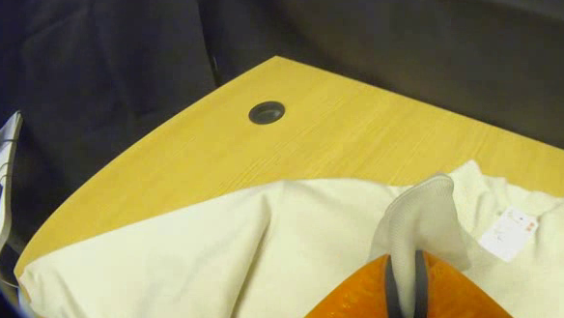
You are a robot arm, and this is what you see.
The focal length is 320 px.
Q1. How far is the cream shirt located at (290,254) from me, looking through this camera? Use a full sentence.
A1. The cream shirt located at (290,254) is at a depth of 11.2 inches.

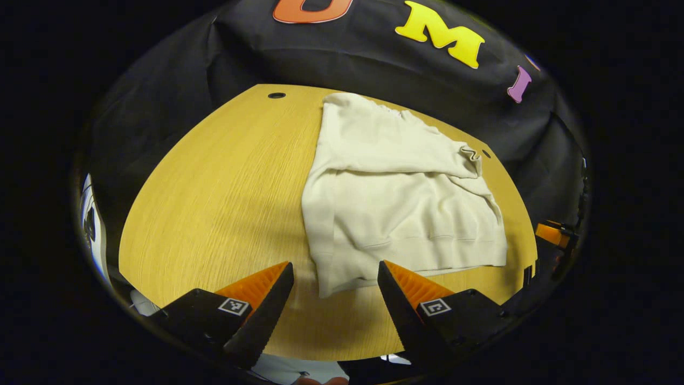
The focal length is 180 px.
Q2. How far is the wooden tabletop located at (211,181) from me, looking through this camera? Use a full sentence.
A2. The wooden tabletop located at (211,181) is at a depth of 8.2 inches.

